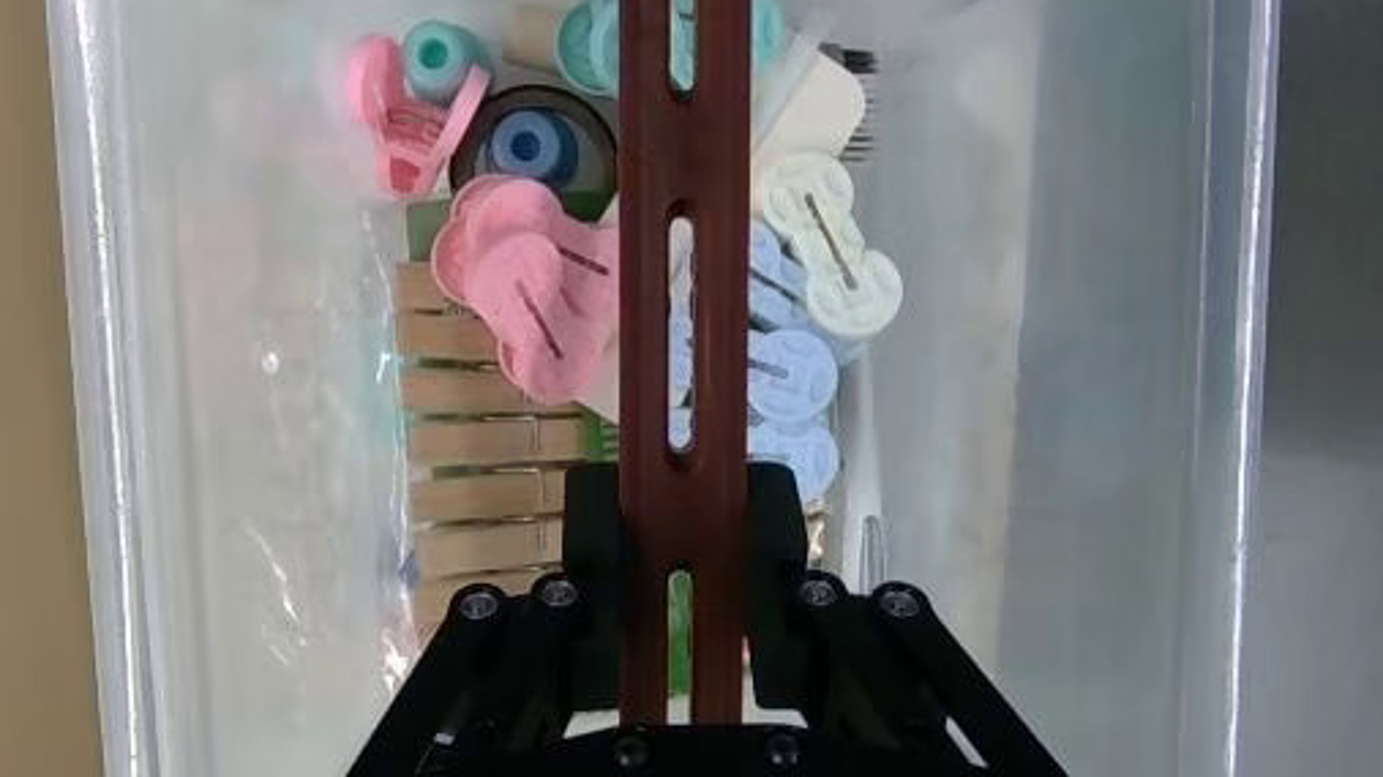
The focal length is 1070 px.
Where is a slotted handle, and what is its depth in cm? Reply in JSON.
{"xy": [688, 140], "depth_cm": 15.4}
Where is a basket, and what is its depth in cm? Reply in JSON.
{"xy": [148, 413], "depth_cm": 20.5}
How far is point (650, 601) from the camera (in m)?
0.164
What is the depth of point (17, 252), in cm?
38.5
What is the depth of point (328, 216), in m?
0.311
